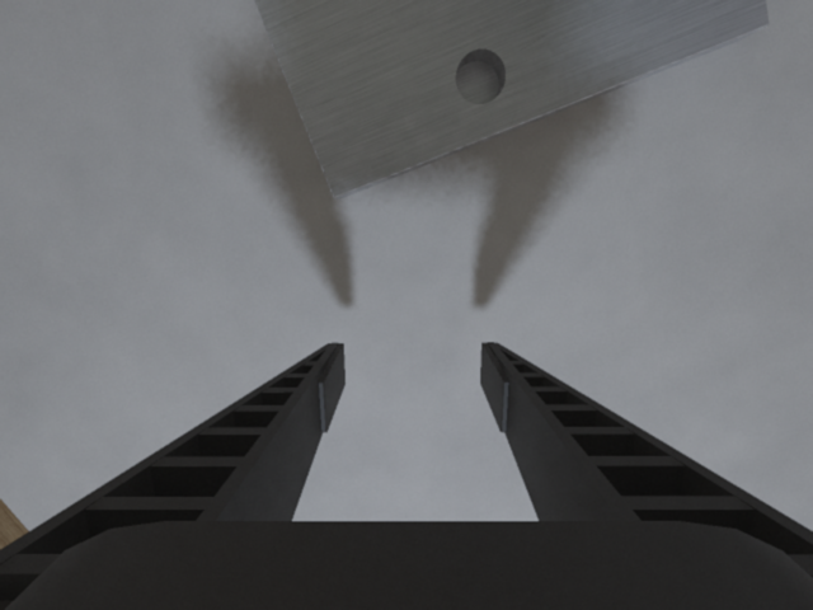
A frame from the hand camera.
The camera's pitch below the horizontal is 75°.
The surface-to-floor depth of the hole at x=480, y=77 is 1.3 centimetres.
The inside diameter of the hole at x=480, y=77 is 1.8 centimetres.
